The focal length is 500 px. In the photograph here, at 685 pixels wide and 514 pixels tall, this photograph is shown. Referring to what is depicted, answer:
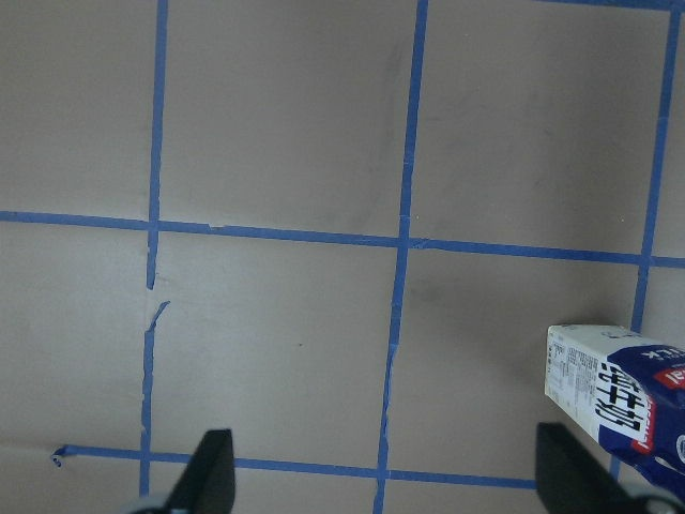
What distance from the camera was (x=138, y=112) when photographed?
47.7 cm

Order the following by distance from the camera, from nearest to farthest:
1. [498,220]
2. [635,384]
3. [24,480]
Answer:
[635,384] → [498,220] → [24,480]

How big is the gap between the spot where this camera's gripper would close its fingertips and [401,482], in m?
0.400

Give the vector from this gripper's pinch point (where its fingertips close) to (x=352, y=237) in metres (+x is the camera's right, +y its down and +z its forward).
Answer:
(-0.004, -0.077, 0.328)

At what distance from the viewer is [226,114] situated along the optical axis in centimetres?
47.6

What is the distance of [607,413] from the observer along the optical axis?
38.7 cm

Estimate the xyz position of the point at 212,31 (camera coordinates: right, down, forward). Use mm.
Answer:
(-124, -212, 468)

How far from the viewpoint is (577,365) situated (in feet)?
1.423

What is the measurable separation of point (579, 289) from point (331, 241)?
0.250m

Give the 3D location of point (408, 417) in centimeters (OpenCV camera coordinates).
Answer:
(6.5, 16.3, 50.8)

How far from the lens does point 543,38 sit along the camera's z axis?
46.5cm

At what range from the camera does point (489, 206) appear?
48.4 cm

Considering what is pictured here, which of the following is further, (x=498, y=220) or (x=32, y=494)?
(x=32, y=494)

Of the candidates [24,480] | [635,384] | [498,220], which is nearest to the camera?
[635,384]

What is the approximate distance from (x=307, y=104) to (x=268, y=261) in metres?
0.156

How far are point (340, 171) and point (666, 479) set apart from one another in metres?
0.352

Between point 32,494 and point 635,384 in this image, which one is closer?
point 635,384

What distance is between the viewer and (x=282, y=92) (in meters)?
0.473

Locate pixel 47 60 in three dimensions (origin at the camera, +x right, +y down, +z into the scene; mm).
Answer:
(-284, -188, 472)

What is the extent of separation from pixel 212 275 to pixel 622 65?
1.448 feet

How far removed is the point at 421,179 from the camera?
0.481 metres

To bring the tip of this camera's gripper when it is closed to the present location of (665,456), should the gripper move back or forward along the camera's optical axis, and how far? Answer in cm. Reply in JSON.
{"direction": "forward", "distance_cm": 17.4}

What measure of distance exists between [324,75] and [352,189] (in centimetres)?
11.0

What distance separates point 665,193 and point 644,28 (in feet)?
0.513

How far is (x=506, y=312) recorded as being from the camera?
495 mm

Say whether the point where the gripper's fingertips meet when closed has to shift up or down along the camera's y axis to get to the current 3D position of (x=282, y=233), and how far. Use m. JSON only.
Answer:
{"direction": "up", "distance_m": 0.080}
